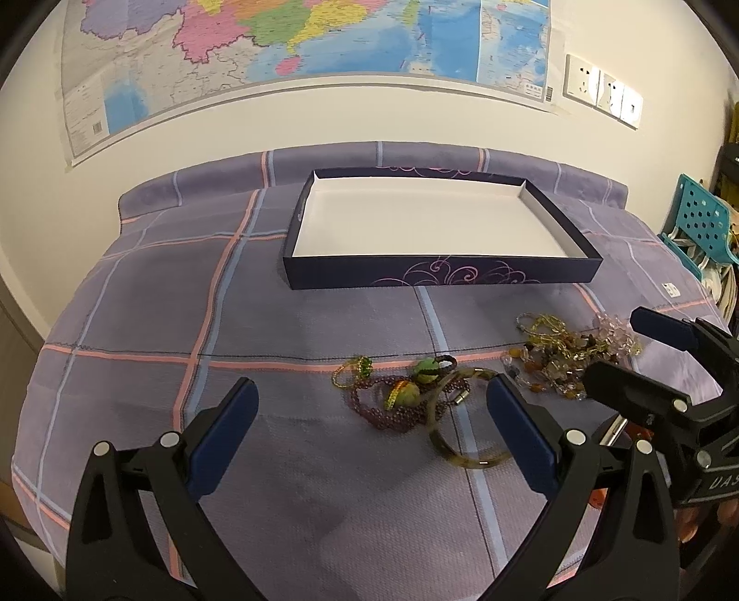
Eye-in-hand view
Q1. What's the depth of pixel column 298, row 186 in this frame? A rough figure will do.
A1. Pixel column 298, row 186 sits about 36 cm away.

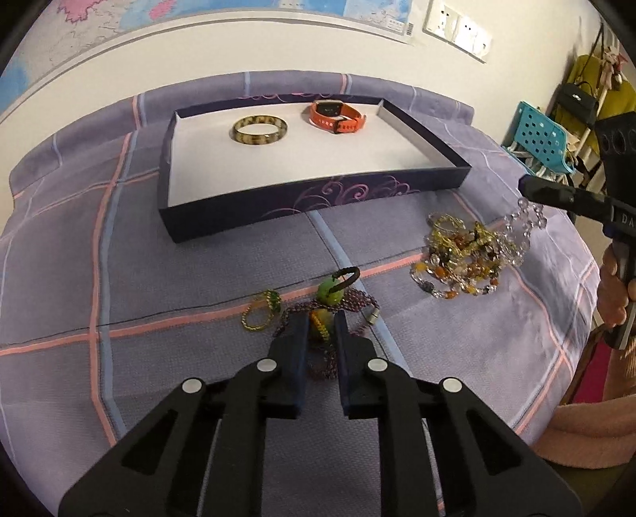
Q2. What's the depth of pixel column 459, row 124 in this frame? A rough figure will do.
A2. Pixel column 459, row 124 sits about 41 cm away.

